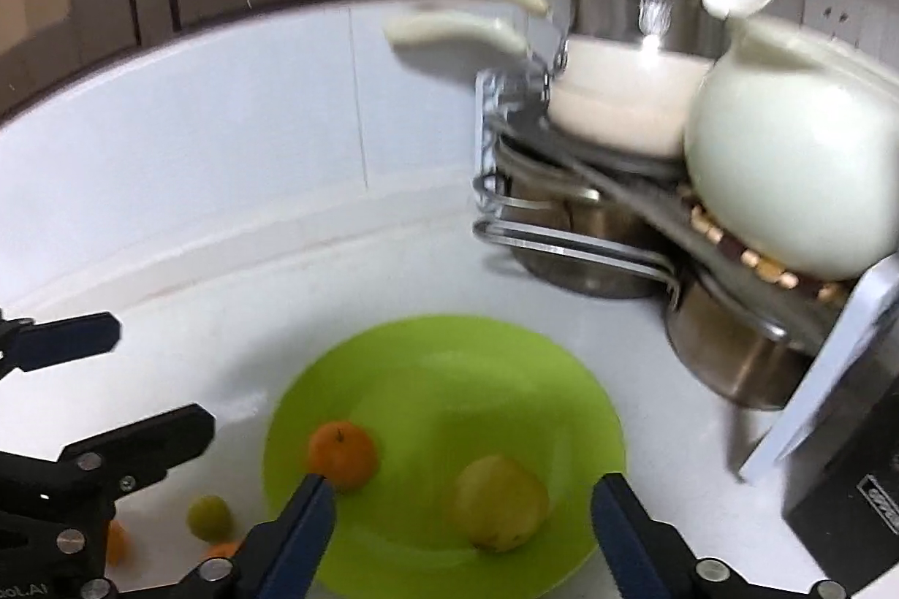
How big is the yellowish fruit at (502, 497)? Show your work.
True span ≈ 4.4 cm
Opposite edges: (465, 535), (529, 471)
Apparent span = √((529 − 465)² + (535 − 471)²) = 91 px
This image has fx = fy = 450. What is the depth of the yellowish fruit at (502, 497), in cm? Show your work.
Distance = focal length × true span / apparent span = 450 × 4.4 / 91 = 21.8 cm
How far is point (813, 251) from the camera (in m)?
0.172
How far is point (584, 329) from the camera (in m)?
0.360
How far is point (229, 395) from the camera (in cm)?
30.8
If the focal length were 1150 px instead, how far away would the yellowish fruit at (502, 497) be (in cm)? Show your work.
Distance = focal length × true span / apparent span = 1150 × 4.4 / 91 = 55.6 cm
